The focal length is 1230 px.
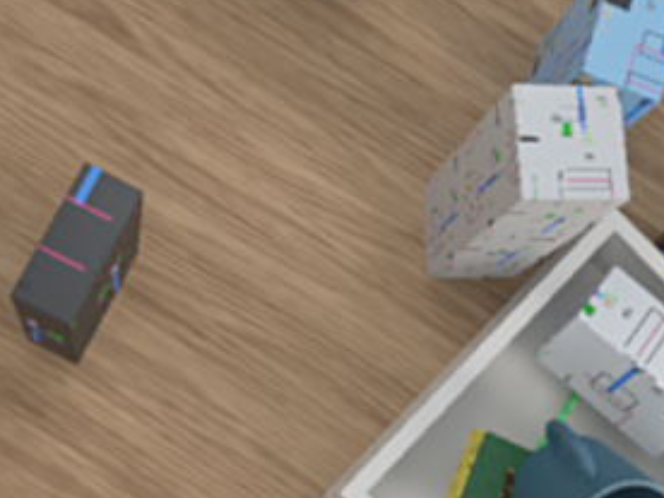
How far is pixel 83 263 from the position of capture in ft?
2.460

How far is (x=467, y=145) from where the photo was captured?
2.815ft

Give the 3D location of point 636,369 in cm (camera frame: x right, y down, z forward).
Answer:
(21.9, 8.7, 87.7)

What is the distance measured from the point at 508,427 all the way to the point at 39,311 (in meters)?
0.386

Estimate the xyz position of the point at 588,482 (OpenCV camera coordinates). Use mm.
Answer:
(171, 156, 808)

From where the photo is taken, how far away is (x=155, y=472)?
0.895m

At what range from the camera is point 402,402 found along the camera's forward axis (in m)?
0.939

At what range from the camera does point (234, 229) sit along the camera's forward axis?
0.948 m

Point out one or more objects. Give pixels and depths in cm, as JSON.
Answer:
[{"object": "box", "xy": [617, 34], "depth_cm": 86.2}]

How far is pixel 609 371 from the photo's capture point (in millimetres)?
896

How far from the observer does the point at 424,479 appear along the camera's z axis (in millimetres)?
925

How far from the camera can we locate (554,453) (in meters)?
0.858
